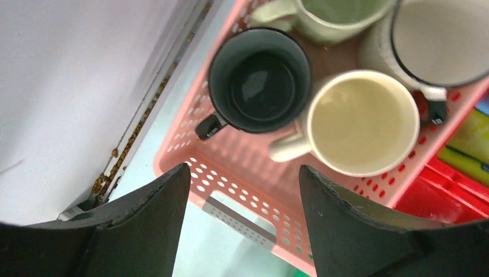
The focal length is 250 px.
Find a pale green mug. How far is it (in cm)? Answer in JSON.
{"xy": [342, 17], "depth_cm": 25.2}
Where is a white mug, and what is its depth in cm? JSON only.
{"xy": [358, 119], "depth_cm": 28.2}
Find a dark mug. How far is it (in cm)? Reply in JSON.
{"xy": [260, 75], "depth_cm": 28.6}
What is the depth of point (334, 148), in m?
0.266
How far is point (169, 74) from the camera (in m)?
0.368
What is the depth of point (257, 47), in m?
0.243
